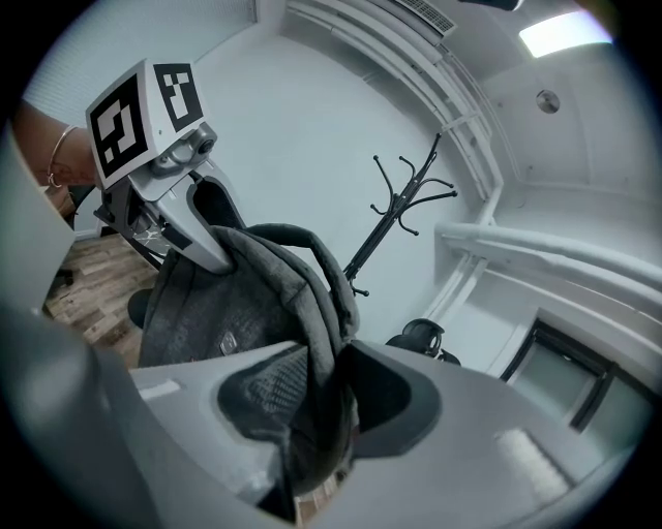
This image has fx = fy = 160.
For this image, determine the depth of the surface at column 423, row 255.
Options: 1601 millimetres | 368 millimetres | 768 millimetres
1601 millimetres
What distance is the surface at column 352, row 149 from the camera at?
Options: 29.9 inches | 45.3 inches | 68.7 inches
45.3 inches
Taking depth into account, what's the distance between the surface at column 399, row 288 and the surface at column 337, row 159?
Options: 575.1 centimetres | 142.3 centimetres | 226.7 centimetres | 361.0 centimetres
142.3 centimetres
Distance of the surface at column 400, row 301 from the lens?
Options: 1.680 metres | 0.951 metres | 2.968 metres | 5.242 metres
1.680 metres
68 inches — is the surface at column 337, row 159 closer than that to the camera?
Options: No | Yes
Yes
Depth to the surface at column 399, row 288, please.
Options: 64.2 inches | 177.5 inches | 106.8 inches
64.2 inches
